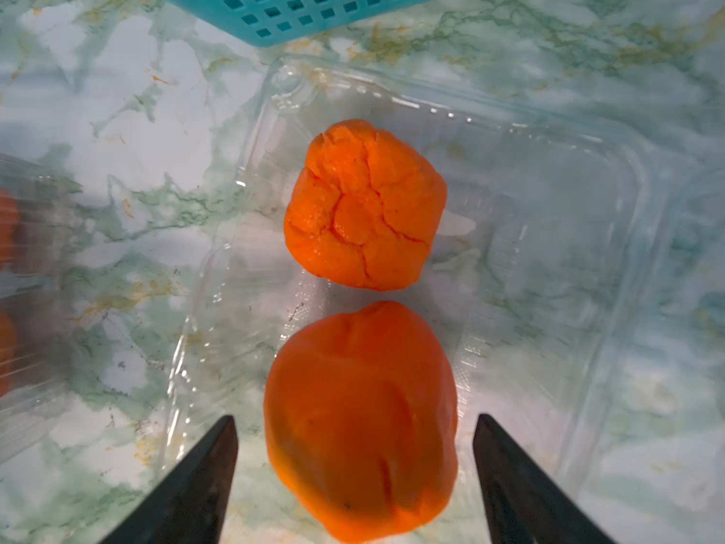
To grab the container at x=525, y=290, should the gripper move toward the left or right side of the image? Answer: right
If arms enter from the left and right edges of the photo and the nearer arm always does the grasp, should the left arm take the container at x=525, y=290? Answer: no
